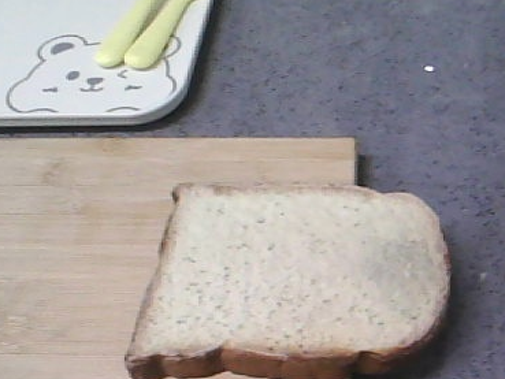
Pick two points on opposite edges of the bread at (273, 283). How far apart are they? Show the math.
True size: about 13.6 cm
Opposite edges: (151, 283), (448, 283)
Apparent size = 448 - 151 = 297 px
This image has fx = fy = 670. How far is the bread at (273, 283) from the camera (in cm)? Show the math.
Depth = focal length * true size / apparent size = 670 * 13.6 / 297 = 30.7 cm
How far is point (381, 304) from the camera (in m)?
0.296
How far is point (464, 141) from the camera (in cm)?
41.1
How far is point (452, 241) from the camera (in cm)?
36.1
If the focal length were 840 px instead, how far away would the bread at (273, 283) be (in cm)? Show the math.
Depth = focal length * true size / apparent size = 840 * 13.6 / 297 = 38.5 cm
